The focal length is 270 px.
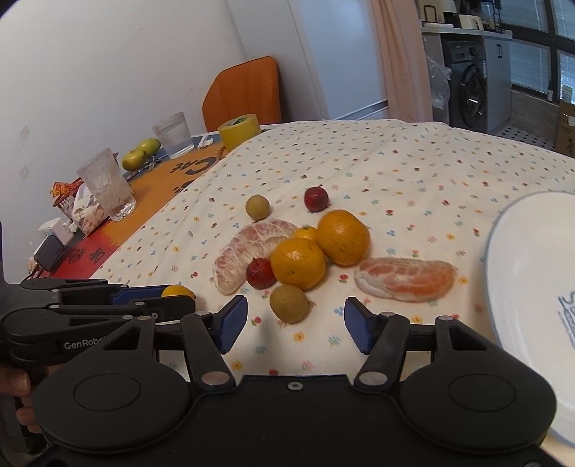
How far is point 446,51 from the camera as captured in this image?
1007 mm

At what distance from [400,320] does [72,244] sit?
0.626m

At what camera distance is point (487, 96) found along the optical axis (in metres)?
1.361

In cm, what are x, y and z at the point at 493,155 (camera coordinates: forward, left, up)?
(27.1, -26.3, 10.9)

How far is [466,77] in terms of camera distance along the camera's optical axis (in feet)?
3.773

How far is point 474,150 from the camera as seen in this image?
0.288m

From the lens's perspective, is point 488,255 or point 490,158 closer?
point 488,255

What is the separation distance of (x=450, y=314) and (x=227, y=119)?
123.1 cm

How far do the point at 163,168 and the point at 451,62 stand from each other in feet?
4.880

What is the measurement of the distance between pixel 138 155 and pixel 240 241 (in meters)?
0.613

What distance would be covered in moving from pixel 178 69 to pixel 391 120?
1.083 meters

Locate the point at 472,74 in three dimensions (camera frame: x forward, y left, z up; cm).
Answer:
(116.7, -111.1, 102.5)

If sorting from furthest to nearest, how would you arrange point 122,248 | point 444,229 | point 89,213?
point 89,213
point 122,248
point 444,229

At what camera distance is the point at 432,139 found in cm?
33.9

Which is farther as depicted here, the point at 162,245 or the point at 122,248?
the point at 122,248

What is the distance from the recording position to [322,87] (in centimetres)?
83.4

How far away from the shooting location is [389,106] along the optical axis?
39.72 inches

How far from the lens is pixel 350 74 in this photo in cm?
86.2

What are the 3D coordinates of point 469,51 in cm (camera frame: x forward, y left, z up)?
(107.0, -106.3, 114.0)

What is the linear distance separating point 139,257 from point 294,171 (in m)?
0.235

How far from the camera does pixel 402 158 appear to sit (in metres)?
0.313

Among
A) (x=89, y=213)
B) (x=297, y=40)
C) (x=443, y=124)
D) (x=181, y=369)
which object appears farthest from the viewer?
(x=297, y=40)

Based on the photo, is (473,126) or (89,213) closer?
(89,213)
